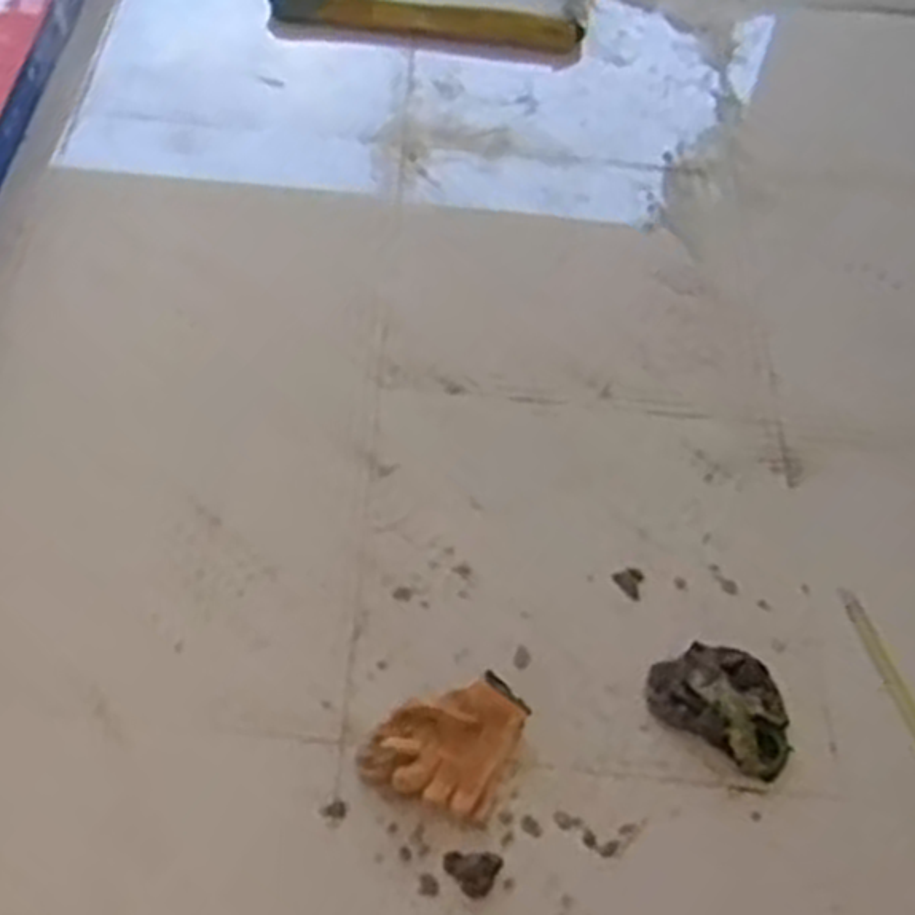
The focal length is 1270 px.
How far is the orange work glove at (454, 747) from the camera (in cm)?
156.8
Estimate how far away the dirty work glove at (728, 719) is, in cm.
161.0
